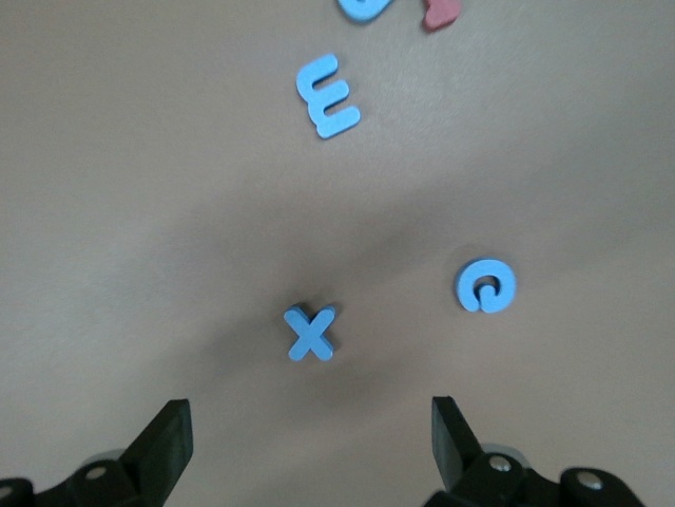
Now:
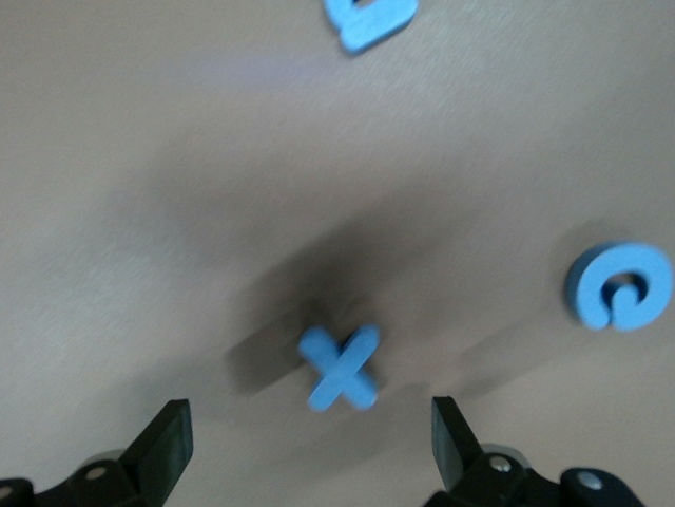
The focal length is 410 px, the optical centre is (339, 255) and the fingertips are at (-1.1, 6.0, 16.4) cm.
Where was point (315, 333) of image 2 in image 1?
[294, 309]
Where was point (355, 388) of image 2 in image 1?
[319, 346]
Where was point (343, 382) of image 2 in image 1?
[311, 342]
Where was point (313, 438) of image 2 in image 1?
[290, 381]
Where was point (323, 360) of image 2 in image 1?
[298, 326]
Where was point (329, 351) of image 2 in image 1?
[303, 321]
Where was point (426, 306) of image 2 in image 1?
[366, 294]
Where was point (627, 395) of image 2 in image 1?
[494, 356]
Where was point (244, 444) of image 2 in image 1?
[243, 384]
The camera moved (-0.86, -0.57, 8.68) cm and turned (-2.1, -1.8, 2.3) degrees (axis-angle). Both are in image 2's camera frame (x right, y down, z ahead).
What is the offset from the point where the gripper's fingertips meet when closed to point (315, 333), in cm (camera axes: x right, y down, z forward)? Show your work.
Match in image 1: (294, 309)
Lens distortion: small
Without the rotation = (294, 309) rotated by (2.1, 1.8, -2.3) degrees = (309, 295)
Shift in y = 295 - 333 = -38 px
Pixels from centre = 295 - 255 = 40 px
Depth = (focal length * move down - pixels from centre * move ahead) / shift = (410 * (-0.57) - 40 * 8.68) / (-38) = (-233.7 - 347.2) / (-38) = -580.9 / (-38) = 15.3 cm
Right of the camera = (x - centre x) * depth / focal length = (315 - 339) * 15.3 / 410 = -0.9 cm
Down from the camera = (y - centre y) * depth / focal length = (333 - 255) * 15.3 / 410 = 2.9 cm
From the fingertips = (right, down, depth) - fingertips = (-0.9, 2.9, 15.3) - (-1.1, 6.0, 16.4) = (0.2, -3.1, -1.1) cm
Would the fingertips close on that exact spot? no
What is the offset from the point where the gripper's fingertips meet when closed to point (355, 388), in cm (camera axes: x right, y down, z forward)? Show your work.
Match in image 1: (319, 346)
Lens distortion: small
Without the rotation = (319, 346) rotated by (2.1, 1.8, -2.3) degrees = (335, 331)
Shift in y = 331 - 388 = -57 px
Pixels from centre = 331 - 255 = 76 px
Depth = (focal length * move down - pixels from centre * move ahead) / shift = (410 * (-0.57) - 76 * 8.68) / (-57) = (-233.7 - 659.68) / (-57) = -893.38 / (-57) = 15.7 cm
Right of the camera = (x - centre x) * depth / focal length = (355 - 339) * 15.7 / 410 = 0.6 cm
Down from the camera = (y - centre y) * depth / focal length = (388 - 255) * 15.7 / 410 = 5.1 cm
From the fingertips = (right, down, depth) - fingertips = (0.6, 5.1, 15.7) - (-1.1, 6.0, 16.4) = (1.7, -0.9, -0.7) cm
Would the fingertips close on that exact spot? yes
